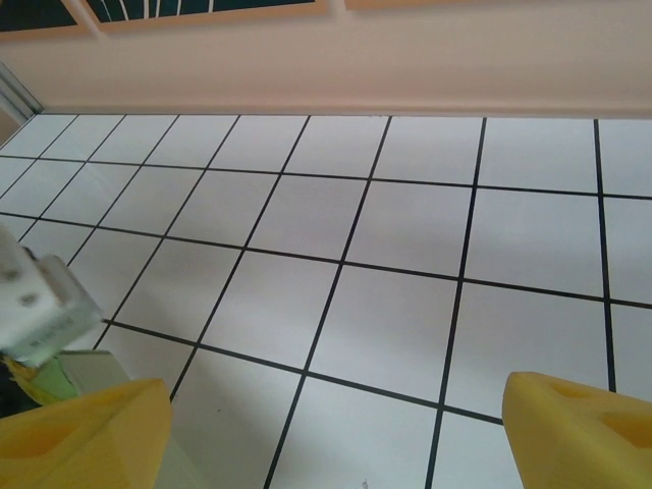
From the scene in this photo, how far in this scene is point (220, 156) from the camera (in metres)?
0.481

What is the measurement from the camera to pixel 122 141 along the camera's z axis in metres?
0.554

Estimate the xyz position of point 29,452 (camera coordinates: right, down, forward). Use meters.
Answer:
(-0.051, 0.035, 0.069)

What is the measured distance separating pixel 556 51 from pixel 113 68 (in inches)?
22.40

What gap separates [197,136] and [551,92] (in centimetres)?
41.1

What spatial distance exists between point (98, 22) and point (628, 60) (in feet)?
1.988

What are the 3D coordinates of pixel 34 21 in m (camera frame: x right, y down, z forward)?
(-0.406, -0.316, 0.556)

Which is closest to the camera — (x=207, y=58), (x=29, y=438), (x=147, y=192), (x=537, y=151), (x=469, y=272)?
(x=29, y=438)

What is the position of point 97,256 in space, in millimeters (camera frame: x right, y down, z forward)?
(-246, 8, 430)

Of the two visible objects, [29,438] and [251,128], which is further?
[251,128]

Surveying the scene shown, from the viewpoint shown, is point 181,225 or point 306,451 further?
point 181,225

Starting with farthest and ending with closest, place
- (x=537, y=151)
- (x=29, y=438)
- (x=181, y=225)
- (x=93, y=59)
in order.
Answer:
(x=93, y=59) → (x=181, y=225) → (x=537, y=151) → (x=29, y=438)

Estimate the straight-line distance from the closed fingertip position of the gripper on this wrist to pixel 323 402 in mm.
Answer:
208

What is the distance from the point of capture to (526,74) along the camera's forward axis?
1.310 feet

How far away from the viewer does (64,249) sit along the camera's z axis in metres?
0.449

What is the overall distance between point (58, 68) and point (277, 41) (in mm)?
394

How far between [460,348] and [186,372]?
215 mm

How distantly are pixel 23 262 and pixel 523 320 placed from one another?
307mm

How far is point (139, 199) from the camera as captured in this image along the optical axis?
1.544ft

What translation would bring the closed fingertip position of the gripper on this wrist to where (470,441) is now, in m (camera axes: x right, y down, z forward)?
(0.089, 0.087, 0.159)

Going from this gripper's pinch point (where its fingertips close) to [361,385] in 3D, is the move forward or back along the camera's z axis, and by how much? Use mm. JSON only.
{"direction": "forward", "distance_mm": 195}

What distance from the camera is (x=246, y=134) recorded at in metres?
0.494

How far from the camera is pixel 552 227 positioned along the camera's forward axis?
0.326 m

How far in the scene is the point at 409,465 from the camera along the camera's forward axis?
25.2cm

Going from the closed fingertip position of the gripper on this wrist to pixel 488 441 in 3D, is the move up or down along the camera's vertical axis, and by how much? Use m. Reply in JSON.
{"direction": "down", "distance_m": 0.086}

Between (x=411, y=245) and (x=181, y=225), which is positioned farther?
(x=181, y=225)

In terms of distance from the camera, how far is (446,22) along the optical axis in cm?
38.6
